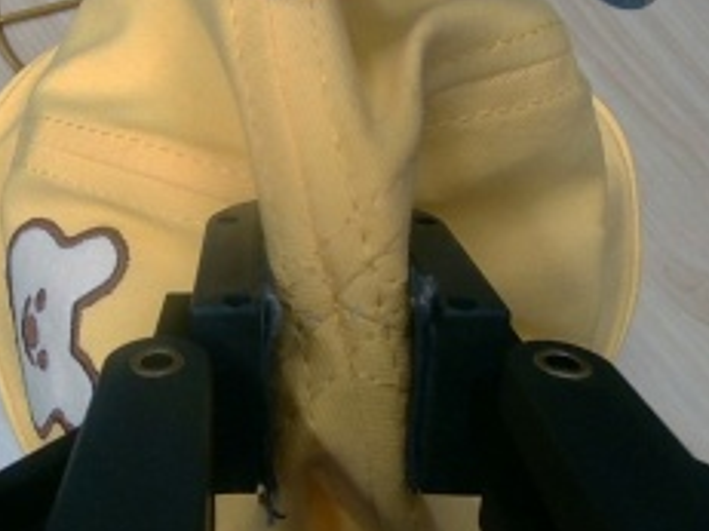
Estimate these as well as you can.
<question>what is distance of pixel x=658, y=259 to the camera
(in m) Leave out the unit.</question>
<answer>0.393</answer>
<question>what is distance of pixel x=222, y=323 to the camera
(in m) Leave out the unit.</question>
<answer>0.078</answer>
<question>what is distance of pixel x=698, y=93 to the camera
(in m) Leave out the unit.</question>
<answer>0.421</answer>
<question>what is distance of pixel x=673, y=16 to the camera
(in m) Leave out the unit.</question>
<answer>0.430</answer>
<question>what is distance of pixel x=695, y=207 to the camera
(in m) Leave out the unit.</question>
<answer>0.404</answer>
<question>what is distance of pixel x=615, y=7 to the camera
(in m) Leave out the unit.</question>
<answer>0.427</answer>
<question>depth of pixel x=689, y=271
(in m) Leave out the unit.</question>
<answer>0.395</answer>
